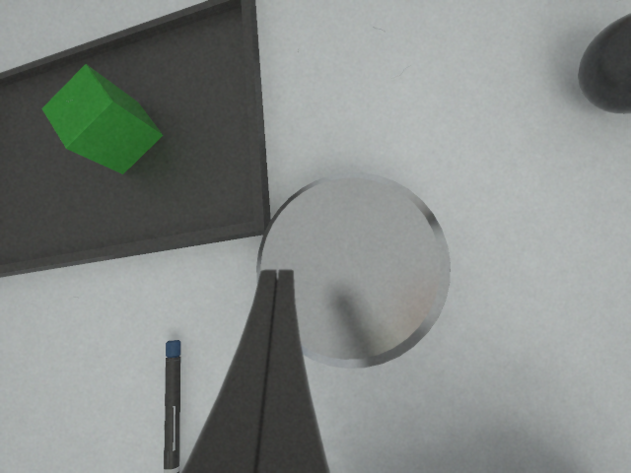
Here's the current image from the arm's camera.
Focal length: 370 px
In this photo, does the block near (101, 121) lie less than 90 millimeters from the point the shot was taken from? No
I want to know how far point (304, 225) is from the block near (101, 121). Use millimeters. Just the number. 132
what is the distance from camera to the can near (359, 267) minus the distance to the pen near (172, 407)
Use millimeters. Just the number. -41
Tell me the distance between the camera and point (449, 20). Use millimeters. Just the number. 201
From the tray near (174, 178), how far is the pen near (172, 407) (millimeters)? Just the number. 131
